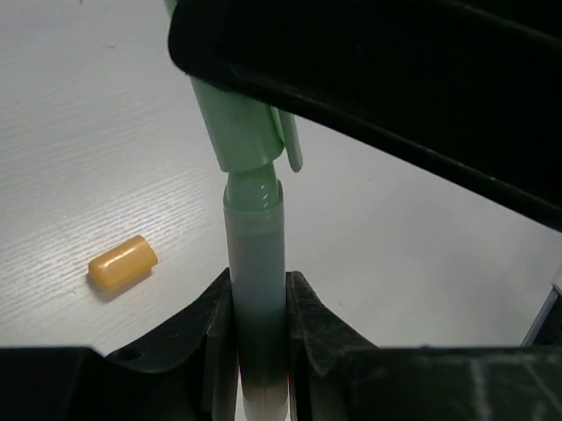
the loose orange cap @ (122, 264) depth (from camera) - 26.7 centimeters
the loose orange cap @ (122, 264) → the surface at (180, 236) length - 5.5 centimeters
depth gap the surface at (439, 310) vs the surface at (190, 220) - 8.2 centimeters
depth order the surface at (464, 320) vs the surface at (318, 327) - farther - The surface at (464, 320)
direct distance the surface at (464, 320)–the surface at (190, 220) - 29.1 centimeters
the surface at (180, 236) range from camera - 31.1 centimeters
